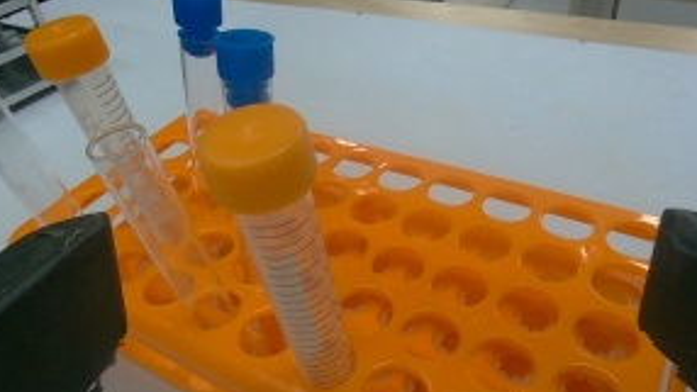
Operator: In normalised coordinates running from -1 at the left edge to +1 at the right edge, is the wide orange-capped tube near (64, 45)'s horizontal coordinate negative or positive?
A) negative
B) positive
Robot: A
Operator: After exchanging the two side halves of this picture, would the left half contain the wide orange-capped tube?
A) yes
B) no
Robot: B
